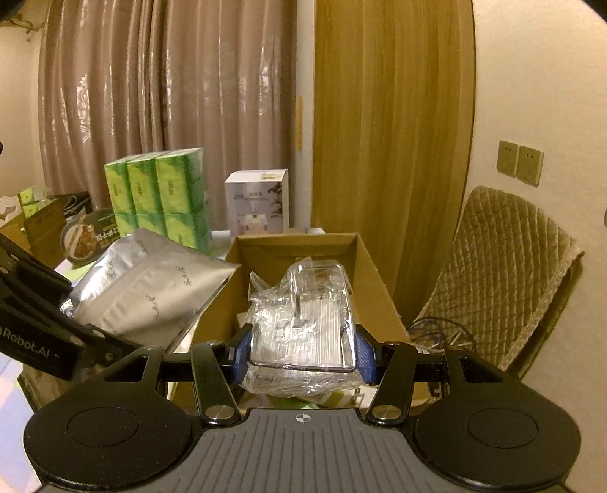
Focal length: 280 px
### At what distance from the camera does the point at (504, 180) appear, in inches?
approx. 23.8 inches

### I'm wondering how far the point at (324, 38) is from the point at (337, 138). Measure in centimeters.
approx. 28.9 centimeters

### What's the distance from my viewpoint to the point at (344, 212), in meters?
approx. 0.814 meters

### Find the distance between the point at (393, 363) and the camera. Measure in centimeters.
approx. 8.3 centimeters

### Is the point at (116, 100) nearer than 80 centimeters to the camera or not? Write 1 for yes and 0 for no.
0

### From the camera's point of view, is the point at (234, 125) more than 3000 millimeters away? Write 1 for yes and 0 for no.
0

